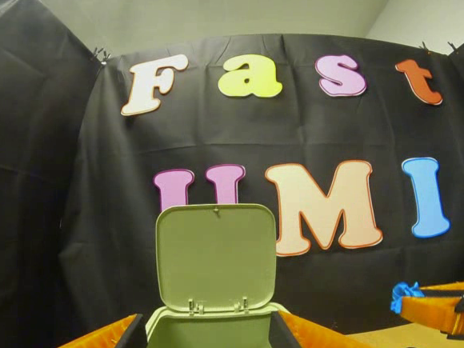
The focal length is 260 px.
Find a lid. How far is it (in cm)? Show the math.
Location: (214, 237)
Edges: (157, 259), (275, 256)
Span in the image = √((275 - 157)² + (259 - 256)²) = 118 px
Physical span ≈ 18.4 cm
Distance = focal length · physical span / span in the image = 260 · 18.4 / 118 = 40.5 cm
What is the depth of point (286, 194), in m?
0.703
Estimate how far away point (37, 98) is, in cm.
62.4
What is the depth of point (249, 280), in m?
0.385
